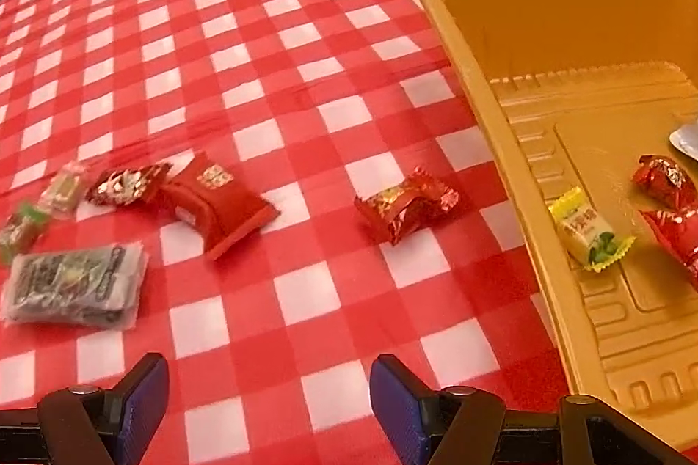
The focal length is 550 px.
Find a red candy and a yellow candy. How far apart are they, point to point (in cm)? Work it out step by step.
Red candy: pixel (407, 202), depth ~ 25.6 cm
Yellow candy: pixel (590, 234), depth ~ 22.4 cm
Difference in the image plane ~ 8.5 cm
Depth difference = 25.6 - 22.4 = 3.2 cm
Total distance = sqrt(difference in the image plane**2 + depth difference**2) = sqrt(8.5**2 + 3.2**2) = 9.1 cm
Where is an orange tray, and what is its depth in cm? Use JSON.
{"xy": [507, 48], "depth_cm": 30.2}
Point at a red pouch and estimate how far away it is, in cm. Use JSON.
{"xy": [221, 202], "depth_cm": 28.3}
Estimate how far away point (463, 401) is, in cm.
9.0
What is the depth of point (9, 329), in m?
0.292
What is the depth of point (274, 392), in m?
0.234
